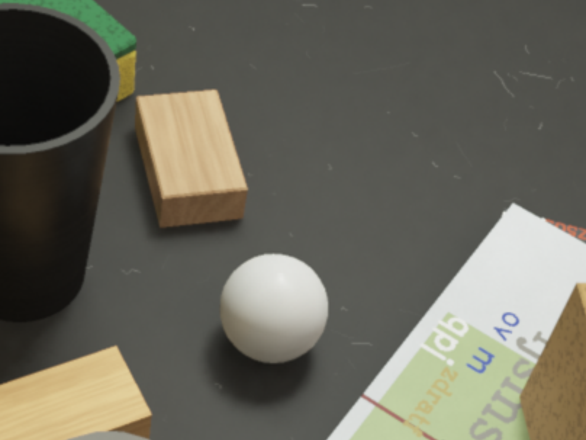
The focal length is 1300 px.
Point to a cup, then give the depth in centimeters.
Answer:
[23,192], 41.6 centimeters

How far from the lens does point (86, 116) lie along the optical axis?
45.8cm

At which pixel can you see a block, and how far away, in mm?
(189, 159), 521 mm

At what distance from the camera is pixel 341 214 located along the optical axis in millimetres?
539

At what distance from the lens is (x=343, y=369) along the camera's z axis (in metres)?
0.488

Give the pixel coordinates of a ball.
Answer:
(273,308)

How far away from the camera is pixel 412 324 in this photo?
1.661 feet

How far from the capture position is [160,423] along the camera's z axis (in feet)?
1.515
